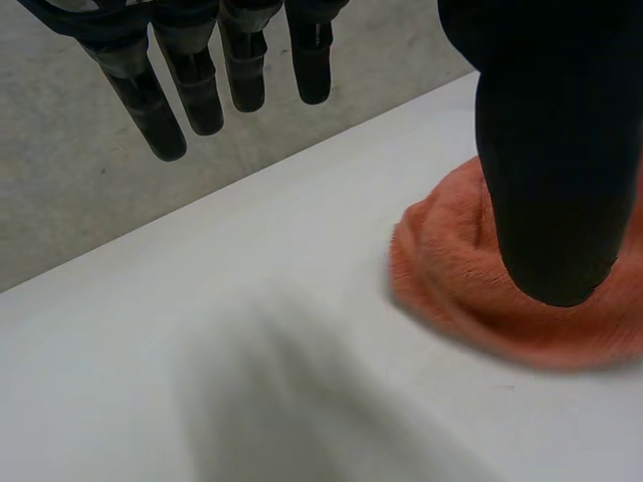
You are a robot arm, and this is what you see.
Pixel (471,408) lies at roughly twenty centimetres from the camera.
Out of pixel (247,457) and pixel (252,346), the one further from the camera is pixel (252,346).
In camera coordinates, pixel (35,218) has a depth of fifty-six centimetres.
Looking through the camera, pixel (335,132) is about seventy-six centimetres away.
The offset in depth of pixel (309,114) relative to pixel (404,426) is fifty-two centimetres.
The distance of pixel (404,426) from pixel (252,346) is about twelve centimetres.
